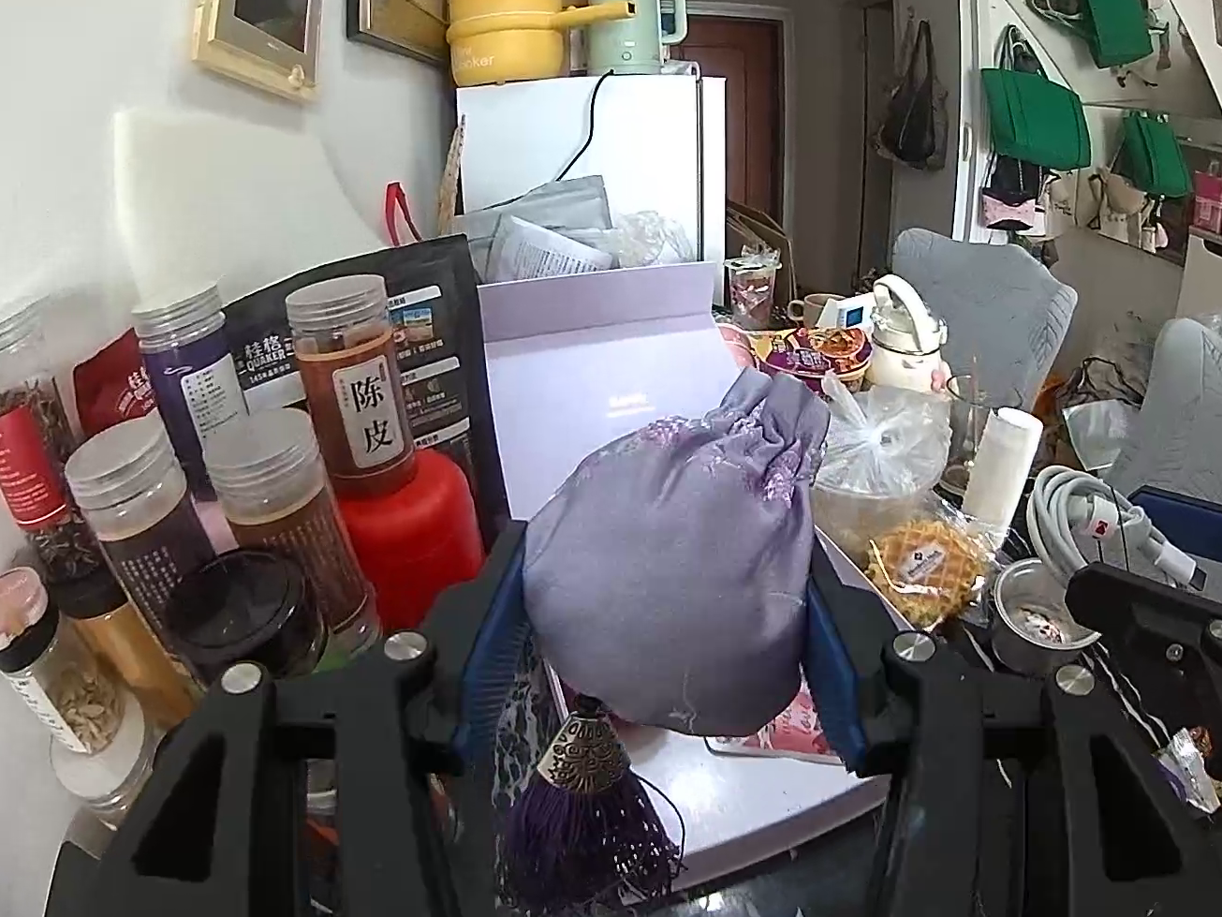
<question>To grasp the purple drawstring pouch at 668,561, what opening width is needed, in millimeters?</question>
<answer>about 53 mm</answer>
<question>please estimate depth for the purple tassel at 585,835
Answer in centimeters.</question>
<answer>about 9.0 cm</answer>
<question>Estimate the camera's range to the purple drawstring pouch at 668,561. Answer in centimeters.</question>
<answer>about 9.4 cm</answer>
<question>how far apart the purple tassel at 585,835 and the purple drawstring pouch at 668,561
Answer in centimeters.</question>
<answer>about 6.4 cm</answer>
